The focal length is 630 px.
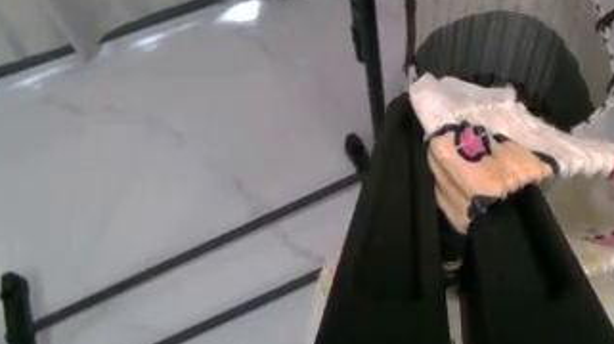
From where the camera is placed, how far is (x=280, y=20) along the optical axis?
5.347 ft

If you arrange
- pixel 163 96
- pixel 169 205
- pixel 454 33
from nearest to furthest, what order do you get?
pixel 454 33
pixel 169 205
pixel 163 96

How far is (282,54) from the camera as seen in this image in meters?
1.555

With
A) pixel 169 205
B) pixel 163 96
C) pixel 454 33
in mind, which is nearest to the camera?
pixel 454 33

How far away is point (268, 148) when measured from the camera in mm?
1391

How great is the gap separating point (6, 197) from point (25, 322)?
323 mm

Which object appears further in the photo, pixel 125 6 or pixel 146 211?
pixel 125 6

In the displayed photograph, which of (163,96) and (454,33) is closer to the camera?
(454,33)

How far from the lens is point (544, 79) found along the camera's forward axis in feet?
3.744

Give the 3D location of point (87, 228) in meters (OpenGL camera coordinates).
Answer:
(-0.443, -0.113, -1.343)

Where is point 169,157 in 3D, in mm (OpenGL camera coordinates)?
(-297, 34, -1416)

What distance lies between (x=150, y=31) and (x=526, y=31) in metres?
0.980

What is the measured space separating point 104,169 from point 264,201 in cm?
37.8

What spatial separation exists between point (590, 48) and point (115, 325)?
96.7 cm

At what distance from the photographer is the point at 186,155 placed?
4.635 ft

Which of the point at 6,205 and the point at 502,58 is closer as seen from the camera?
the point at 502,58

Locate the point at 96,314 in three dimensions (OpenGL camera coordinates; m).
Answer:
(-0.382, -0.261, -1.223)

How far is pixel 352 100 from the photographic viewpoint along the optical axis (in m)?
1.436

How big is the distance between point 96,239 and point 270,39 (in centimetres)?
63.8

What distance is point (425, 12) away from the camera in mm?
1032

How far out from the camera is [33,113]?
5.056ft

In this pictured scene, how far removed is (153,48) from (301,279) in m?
0.773

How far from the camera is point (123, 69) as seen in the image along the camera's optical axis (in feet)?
5.214
